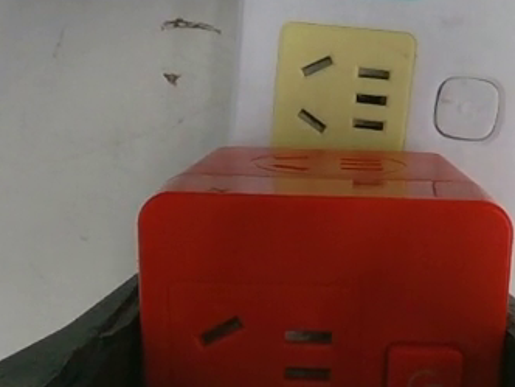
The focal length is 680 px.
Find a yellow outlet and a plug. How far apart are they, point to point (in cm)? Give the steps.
Yellow outlet: at (349, 97), depth: about 16.9 cm
Plug: at (323, 358), depth: about 11.0 cm
Difference in the image plane: about 5.2 cm
Depth difference = 16.9 - 11.0 = 5.9 cm
Straight-line distance = sqrt(difference in the image plane^2 + depth difference^2) = sqrt(5.2^2 + 5.9^2) = 7.9 cm
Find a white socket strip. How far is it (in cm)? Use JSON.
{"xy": [508, 14], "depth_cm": 16.1}
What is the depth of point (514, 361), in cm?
10.5
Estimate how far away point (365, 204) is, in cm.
10.6
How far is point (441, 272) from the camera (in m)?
0.107
